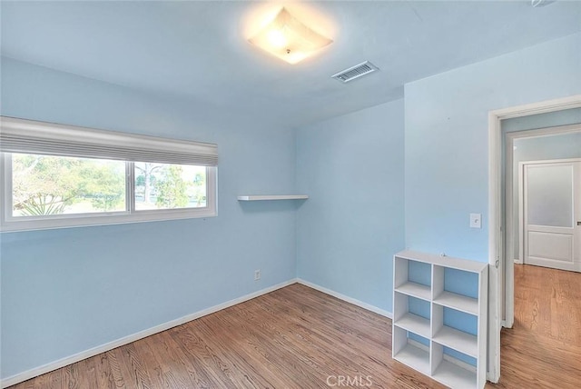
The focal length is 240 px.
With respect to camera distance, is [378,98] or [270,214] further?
[270,214]

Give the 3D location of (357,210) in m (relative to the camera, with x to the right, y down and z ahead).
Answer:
(0.88, 0.21, 3.20)

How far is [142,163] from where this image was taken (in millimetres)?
2574

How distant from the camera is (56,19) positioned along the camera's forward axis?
4.74 ft

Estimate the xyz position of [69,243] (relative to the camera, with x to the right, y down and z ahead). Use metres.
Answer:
(-1.92, 0.42, 2.10)

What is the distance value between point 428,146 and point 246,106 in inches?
82.2

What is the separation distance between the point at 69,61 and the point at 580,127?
4575mm

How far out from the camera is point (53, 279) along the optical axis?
203 cm

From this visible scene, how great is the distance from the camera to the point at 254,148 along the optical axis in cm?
348

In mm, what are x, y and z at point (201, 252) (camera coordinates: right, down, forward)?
(-1080, 703, 2947)

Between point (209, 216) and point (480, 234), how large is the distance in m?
2.77

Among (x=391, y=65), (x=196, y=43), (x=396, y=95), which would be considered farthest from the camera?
(x=396, y=95)

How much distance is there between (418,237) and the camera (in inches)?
90.8

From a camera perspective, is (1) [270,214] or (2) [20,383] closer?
(2) [20,383]

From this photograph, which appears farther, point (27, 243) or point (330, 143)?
point (330, 143)

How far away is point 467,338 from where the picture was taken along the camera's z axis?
1.96 m

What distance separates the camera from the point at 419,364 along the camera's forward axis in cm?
206

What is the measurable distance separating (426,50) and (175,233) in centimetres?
291

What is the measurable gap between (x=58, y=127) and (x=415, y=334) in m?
3.70

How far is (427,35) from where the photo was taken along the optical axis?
1619 mm

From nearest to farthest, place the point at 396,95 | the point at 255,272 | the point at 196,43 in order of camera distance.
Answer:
the point at 196,43 → the point at 396,95 → the point at 255,272

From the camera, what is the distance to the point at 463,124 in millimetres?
2035

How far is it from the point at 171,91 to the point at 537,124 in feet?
12.4
